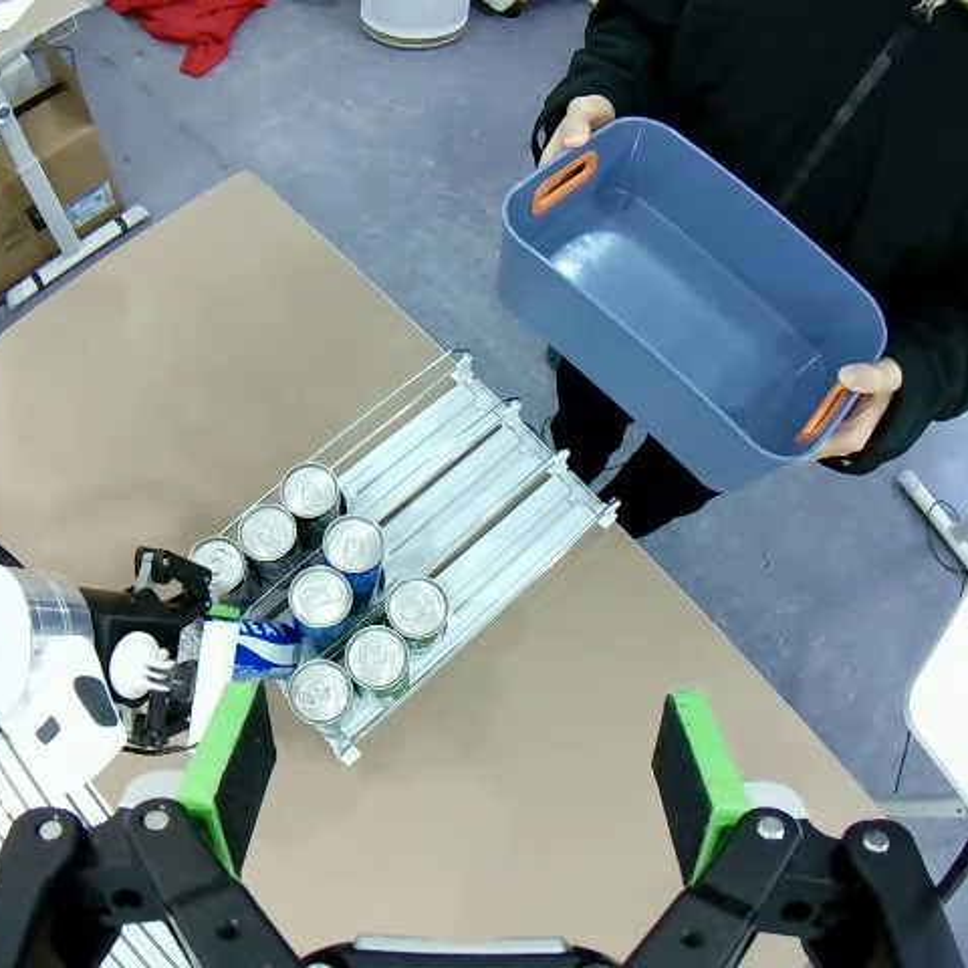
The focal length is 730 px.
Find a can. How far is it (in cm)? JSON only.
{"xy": [321, 694], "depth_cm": 55.0}
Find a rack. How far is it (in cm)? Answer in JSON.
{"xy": [478, 509], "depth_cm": 75.8}
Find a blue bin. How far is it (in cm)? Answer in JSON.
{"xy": [662, 277], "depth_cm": 60.3}
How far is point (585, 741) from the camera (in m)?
0.689
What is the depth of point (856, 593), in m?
1.749
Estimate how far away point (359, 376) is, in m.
0.807
